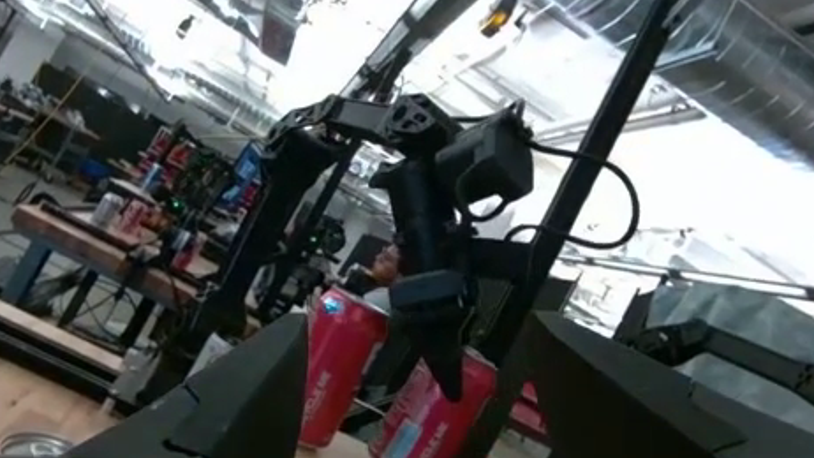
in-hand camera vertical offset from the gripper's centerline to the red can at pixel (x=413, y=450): 26.3 centimeters down
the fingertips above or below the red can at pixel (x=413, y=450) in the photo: above
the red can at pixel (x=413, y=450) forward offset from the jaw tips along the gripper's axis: 28.2 centimeters
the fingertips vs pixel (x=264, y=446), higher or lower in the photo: higher
